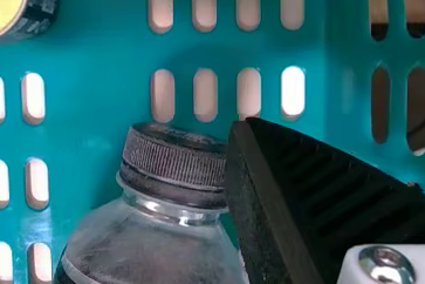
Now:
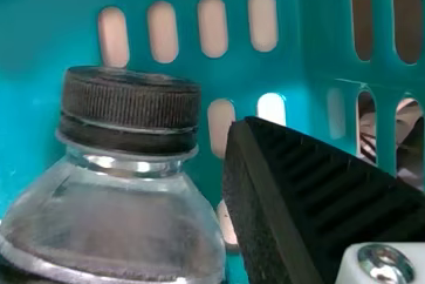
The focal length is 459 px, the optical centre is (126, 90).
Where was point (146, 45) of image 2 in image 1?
[190, 104]
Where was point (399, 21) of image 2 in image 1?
[411, 116]
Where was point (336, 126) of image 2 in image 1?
hidden
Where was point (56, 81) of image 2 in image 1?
[109, 128]
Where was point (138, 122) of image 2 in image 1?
[191, 179]
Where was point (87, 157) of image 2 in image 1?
[142, 202]
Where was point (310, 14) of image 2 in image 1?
[334, 94]
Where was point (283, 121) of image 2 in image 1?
hidden
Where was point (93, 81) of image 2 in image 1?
[156, 141]
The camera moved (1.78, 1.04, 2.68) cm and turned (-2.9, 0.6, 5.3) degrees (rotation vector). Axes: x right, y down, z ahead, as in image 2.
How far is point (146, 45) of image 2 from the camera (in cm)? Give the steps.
In image 1: (190, 104)
Lens distortion: small
Without the rotation = (190, 104) rotated by (2.9, -0.6, -5.3) degrees = (185, 75)
Shift in x = 185 - 146 = 39 px
Pixels from centre = 185 - 126 = 59 px
Depth = (focal length * move right - pixels from centre * move ahead) / shift = (459 * 1.78 - 59 * 2.68) / 39 = (817.02 - 158.12) / 39 = 658.9 / 39 = 16.9 cm
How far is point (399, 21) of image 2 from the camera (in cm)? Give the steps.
In image 1: (411, 116)
Lens distortion: small
Without the rotation = (411, 116) rotated by (2.9, -0.6, -5.3) degrees = (404, 67)
Shift in y = 67 - 21 = 46 px
Pixels from centre = 67 - 90 = -23 px
Depth = (focal length * move down - pixels from centre * move ahead) / shift = (459 * 1.04 - (-23) * 2.68) / 46 = (477.36 - (-61.64)) / 46 = 539 / 46 = 11.7 cm
